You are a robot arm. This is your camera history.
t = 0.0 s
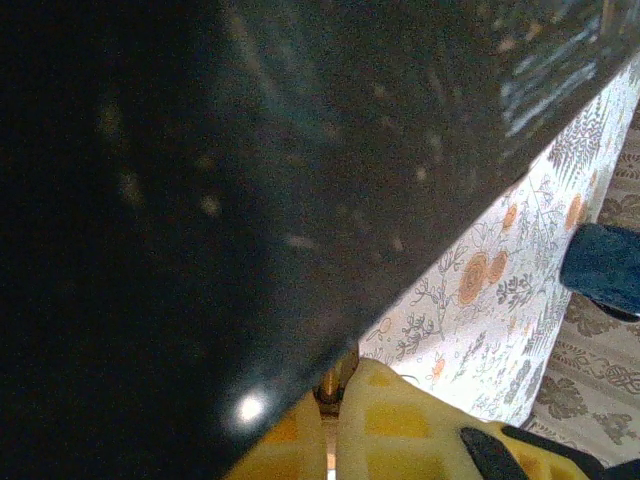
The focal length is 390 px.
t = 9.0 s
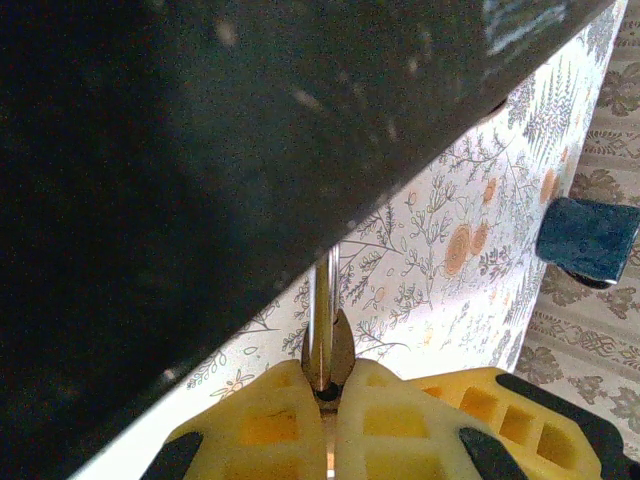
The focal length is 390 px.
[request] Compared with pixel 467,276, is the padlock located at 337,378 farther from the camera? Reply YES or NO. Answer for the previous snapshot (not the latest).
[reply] NO
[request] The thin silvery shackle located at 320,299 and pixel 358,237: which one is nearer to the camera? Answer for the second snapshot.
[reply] the thin silvery shackle located at 320,299
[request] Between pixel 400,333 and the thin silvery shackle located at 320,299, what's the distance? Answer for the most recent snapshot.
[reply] 7.0 in
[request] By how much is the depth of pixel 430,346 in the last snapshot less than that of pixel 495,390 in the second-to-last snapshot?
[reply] 4.0 in
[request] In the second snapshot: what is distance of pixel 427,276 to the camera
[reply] 10.0 in
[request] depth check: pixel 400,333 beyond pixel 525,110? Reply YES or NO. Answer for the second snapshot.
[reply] NO
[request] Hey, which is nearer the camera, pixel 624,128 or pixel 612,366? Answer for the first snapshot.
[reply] pixel 624,128
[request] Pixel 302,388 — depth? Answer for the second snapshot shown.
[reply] 3.1 in
